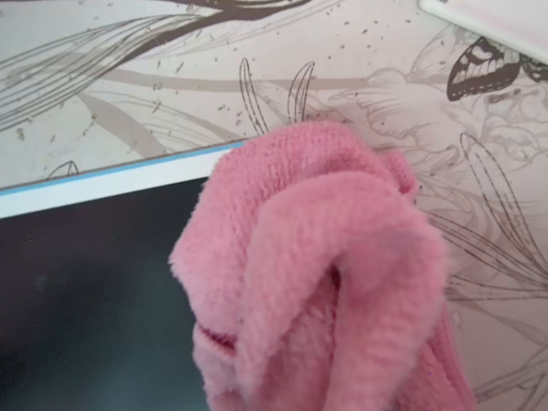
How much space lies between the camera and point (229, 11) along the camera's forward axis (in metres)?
0.144

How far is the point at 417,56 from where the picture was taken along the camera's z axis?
118 millimetres

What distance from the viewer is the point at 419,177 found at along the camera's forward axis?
0.110 m

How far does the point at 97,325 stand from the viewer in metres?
0.133

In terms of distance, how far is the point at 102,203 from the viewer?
14.1 cm

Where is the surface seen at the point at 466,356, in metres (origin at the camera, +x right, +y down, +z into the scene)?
(0.066, 0.049, 0.098)

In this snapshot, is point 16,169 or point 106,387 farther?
point 16,169

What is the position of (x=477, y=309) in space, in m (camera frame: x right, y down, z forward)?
(0.072, 0.035, 0.099)

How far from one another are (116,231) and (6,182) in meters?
0.060

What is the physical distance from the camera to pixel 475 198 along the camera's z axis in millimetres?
104

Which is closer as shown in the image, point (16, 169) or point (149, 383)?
point (149, 383)

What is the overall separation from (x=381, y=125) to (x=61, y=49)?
15.9 cm

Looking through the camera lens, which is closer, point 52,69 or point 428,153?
point 428,153

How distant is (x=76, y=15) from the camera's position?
165mm

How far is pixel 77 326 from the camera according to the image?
0.443 ft

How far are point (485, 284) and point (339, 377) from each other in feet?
0.220

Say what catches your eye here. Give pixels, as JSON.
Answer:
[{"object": "pink cloth", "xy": [323, 277]}]

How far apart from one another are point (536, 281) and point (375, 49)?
4.17 inches
